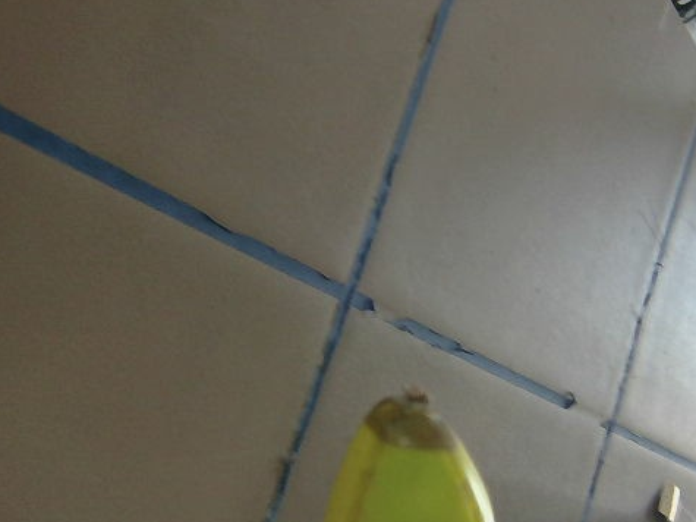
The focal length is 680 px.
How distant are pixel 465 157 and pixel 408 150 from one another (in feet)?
0.193

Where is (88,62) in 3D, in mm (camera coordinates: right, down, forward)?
(-118, -90, 313)

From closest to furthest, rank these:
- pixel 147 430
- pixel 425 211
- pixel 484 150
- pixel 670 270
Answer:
pixel 147 430 < pixel 425 211 < pixel 484 150 < pixel 670 270

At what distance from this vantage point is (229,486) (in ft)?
1.286

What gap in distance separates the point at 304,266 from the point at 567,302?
0.301 metres

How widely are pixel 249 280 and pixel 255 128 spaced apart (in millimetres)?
84

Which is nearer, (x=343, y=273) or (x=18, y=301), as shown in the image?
(x=18, y=301)

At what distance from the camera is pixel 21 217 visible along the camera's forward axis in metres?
0.302

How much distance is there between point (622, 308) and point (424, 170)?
0.322 meters

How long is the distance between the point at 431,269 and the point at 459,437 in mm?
143

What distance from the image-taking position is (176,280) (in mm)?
355

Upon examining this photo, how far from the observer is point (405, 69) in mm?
443

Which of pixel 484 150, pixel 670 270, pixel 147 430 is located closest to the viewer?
pixel 147 430

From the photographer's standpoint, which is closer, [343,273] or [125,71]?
[125,71]

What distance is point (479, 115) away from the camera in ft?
1.631

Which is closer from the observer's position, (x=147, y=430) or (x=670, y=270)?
(x=147, y=430)

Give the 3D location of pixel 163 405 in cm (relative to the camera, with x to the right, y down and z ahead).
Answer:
(-9.8, 7.6, 35.9)

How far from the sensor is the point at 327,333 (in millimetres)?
427

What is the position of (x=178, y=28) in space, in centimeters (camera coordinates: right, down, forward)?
(-8.4, -11.4, 33.9)

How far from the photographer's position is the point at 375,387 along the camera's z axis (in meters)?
0.461

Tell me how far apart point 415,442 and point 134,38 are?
269mm

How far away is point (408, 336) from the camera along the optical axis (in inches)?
18.73

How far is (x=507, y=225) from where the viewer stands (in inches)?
21.12
